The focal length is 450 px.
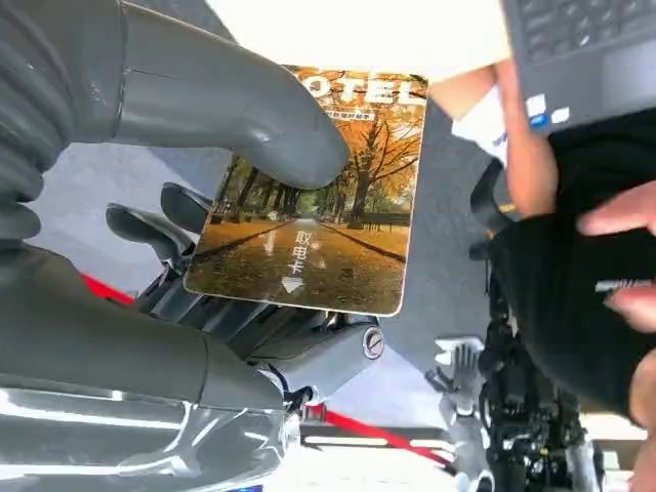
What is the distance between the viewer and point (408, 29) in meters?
0.448

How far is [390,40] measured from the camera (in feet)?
1.513

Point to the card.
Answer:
[310, 215]

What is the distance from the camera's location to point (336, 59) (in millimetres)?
487

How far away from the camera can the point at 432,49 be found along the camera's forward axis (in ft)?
1.525

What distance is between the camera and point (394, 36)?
1.496ft
